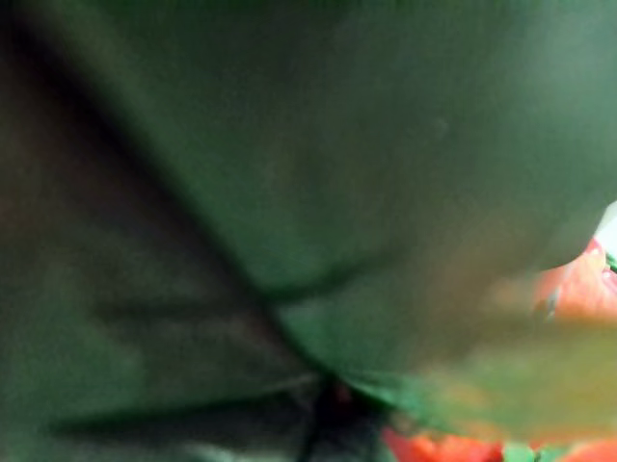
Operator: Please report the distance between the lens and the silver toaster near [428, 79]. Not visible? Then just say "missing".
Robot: missing
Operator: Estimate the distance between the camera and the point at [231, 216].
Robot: 7.8 cm.
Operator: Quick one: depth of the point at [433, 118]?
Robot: 7.6 cm.
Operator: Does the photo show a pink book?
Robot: No.
